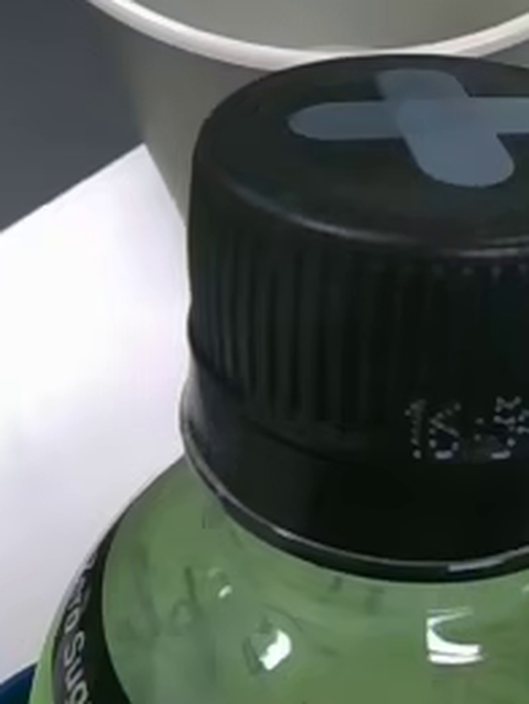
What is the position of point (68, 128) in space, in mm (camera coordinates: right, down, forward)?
(-253, -294, 1408)

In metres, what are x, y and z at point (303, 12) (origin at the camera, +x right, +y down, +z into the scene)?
(0.019, -0.161, 0.496)

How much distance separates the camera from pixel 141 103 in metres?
0.34

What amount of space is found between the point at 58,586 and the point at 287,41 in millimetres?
269

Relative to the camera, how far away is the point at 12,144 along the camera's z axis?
140.0 centimetres

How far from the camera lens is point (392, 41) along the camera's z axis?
52.0 centimetres

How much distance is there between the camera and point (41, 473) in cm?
46.9

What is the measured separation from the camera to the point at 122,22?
0.28 meters

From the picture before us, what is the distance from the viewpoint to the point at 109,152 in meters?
1.39

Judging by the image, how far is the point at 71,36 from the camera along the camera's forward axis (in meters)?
1.47

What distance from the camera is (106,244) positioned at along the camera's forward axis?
50.7cm
